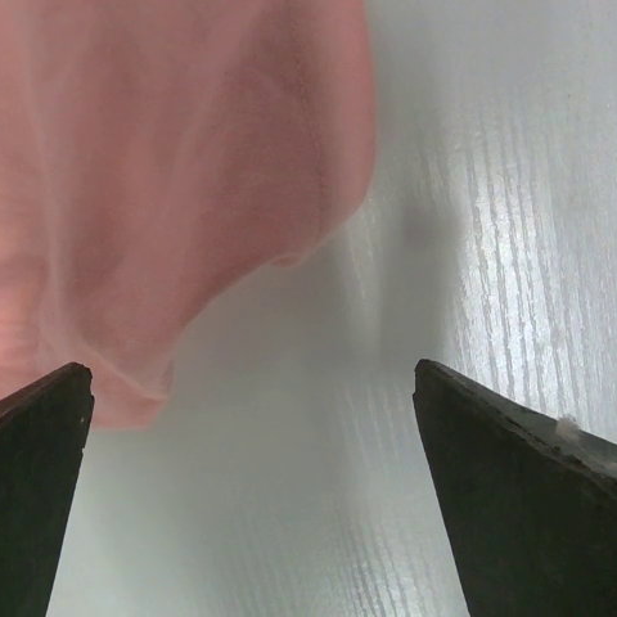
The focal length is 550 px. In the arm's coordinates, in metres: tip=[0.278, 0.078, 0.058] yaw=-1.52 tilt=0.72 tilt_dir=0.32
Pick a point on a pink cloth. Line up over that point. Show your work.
Pink cloth: at (9, 172)
Where the gripper would land: (282, 335)
Error right in the picture: about -0.099 m
Error up in the picture: about 0.056 m
Picture right, in the arm's axes = (cos(yaw), sin(yaw)) = (cos(-1.52), sin(-1.52)) = (0.051, -0.999)
Picture up, in the arm's axes = (-sin(yaw), cos(yaw)) = (0.999, 0.051)
Move = error right * picture right + error up * picture up = -0.099 * (0.051, -0.999) + 0.056 * (0.999, 0.051) = (0.051, 0.102) m
Target = tip + move = (0.278, 0.078) + (0.051, 0.102) = (0.329, 0.180) m
Length of the move = sqrt(0.051^2 + 0.102^2) = 0.114 m
Lined up before moving (within 0.02 m)? 0.114 >= 0.02, so no
